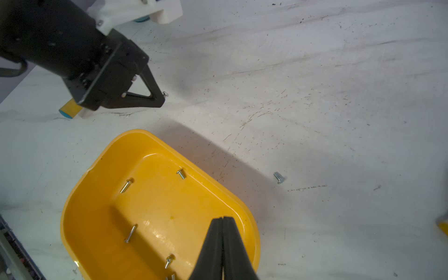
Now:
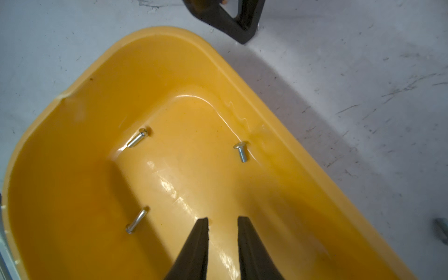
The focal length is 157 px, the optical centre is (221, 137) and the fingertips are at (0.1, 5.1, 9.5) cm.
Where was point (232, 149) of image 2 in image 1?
[176, 174]
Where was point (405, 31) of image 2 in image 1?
[241, 97]
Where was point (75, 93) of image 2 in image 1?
[94, 167]
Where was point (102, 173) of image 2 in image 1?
[106, 213]
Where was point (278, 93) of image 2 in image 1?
[196, 139]
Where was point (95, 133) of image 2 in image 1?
[102, 187]
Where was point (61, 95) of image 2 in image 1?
[88, 169]
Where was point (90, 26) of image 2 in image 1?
[91, 133]
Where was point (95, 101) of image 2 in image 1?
[102, 169]
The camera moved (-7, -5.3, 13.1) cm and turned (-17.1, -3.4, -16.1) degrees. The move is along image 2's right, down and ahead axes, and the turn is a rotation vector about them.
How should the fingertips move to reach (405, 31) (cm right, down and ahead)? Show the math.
In image 1: (241, 97)
Lens distortion: small
With the camera's turn undone = (241, 97) rotated by (17.1, 3.4, 16.1) degrees = (273, 51)
Disparity in x = 273 - 405 = -132 px
Pixels from centre = 273 - 221 = 52 px
Depth = (focal length × move right - pixels from centre × move ahead) / disparity = (157 × (-7) - 52 × 13.1) / (-132) = (-1099 - 681.2) / (-132) = -1780.2 / (-132) = 13.5 cm
Right of the camera ≈ 15.9 cm
Down from the camera ≈ -8.6 cm
From the fingertips = (right, down, depth) - fingertips = (15.9, -8.6, 13.5) - (0.1, 5.1, 9.5) = (15.8, -13.7, 4.0) cm
Between the fingers? no
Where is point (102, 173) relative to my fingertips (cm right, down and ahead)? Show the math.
In image 1: (106, 213)
Lens distortion: small, but non-square pixels can throw off triangulation
Estimated depth ≈ 15.9 cm
Right of the camera ≈ -12.0 cm
Down from the camera ≈ 3.4 cm
From the fingertips = (right, down, depth) - fingertips = (-12.0, 3.4, 15.9) - (0.1, 5.1, 9.5) = (-12.1, -1.7, 6.4) cm
Between the fingers? no
